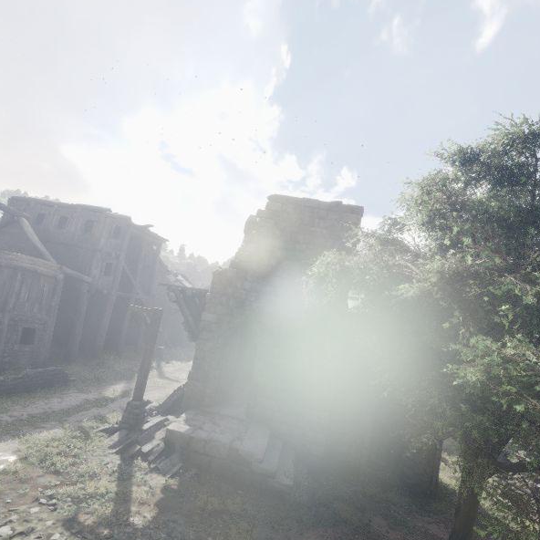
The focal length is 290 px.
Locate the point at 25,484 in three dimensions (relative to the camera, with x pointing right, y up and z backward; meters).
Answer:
(-5.99, -5.28, -7.22)

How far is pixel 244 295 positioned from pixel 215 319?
1635 mm

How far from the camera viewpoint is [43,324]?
16.9 metres

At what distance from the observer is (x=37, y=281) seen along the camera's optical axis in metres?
16.3

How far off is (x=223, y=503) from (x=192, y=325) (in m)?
6.84

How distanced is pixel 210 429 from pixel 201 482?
1791mm

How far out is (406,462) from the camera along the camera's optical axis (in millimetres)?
12180

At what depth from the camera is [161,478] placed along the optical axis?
8.75 metres

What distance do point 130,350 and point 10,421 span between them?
17.3 meters

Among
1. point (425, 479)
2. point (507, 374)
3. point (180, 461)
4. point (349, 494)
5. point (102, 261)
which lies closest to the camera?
point (507, 374)

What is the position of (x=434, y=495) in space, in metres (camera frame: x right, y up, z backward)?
(6.69, -9.17, -11.77)

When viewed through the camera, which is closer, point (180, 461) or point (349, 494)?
point (180, 461)

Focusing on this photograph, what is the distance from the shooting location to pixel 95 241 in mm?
20702

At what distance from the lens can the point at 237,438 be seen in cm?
1038

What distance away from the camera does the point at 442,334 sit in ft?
17.8

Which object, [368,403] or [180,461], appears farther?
[368,403]

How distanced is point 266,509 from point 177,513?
2.62 m

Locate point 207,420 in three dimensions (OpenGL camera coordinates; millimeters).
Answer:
(-2426, -5849, -11379)

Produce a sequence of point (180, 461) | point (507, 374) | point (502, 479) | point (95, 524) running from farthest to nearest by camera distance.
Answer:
point (502, 479) > point (180, 461) > point (95, 524) > point (507, 374)

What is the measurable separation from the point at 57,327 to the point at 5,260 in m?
9.72

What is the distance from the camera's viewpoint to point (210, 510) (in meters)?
7.74

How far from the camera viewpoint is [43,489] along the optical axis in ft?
23.2
